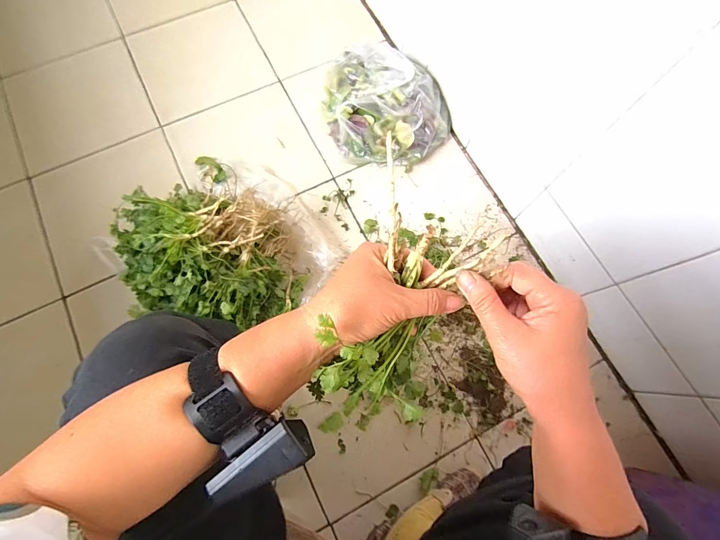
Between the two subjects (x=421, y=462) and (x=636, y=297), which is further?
(x=421, y=462)

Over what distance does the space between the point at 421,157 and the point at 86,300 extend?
780mm

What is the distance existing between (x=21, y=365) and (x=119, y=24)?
850 millimetres

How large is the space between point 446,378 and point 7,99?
1192 mm

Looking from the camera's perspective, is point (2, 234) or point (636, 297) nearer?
point (636, 297)

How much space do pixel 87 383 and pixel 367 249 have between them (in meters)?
0.241

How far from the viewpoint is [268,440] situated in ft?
0.785

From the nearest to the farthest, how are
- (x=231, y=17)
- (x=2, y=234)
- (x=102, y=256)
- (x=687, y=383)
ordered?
1. (x=687, y=383)
2. (x=102, y=256)
3. (x=2, y=234)
4. (x=231, y=17)

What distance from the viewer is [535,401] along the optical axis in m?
0.233

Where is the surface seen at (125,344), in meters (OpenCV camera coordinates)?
(-0.201, 0.063, 0.303)

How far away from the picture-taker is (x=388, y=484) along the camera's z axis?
63.4 cm

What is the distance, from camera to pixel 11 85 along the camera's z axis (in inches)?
33.40

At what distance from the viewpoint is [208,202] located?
0.667m

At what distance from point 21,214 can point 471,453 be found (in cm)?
110.7

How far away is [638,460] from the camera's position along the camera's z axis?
66.7 cm

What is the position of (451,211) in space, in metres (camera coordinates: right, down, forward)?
(0.207, -0.131, 0.780)

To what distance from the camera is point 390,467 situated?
640mm

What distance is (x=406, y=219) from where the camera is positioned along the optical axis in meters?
0.772

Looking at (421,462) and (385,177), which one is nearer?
(421,462)

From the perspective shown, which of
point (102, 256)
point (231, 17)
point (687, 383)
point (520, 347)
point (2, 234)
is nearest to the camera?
point (520, 347)

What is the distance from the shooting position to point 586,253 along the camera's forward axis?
0.617 metres

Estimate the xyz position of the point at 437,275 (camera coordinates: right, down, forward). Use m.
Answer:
(0.061, 0.004, 0.275)

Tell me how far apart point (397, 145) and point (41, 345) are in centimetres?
84.8
